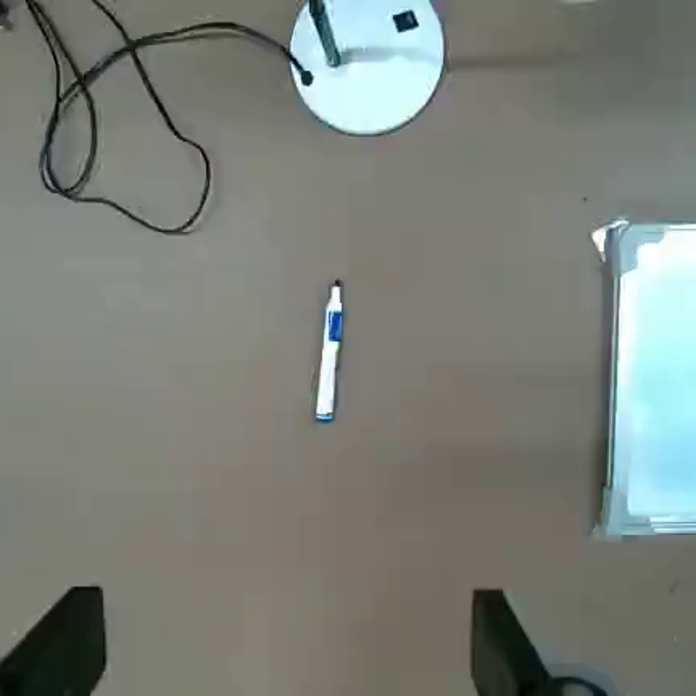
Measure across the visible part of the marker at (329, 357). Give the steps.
True span ≈ 13.6 cm
Edge pixels: (324, 421), (337, 280)
Span in pixels = √((337 - 324)² + (421 - 280)²) = 142 px
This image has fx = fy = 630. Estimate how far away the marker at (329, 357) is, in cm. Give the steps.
Distance from the camera = focal length · true span / span in pixels = 630 · 13.6 / 142 = 60.3 cm
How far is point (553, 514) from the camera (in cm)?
61.8
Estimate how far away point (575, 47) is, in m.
0.561
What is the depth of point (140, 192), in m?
0.594
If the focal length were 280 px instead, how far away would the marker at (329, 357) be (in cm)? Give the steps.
Distance from the camera = focal length · true span / span in pixels = 280 · 13.6 / 142 = 26.8 cm
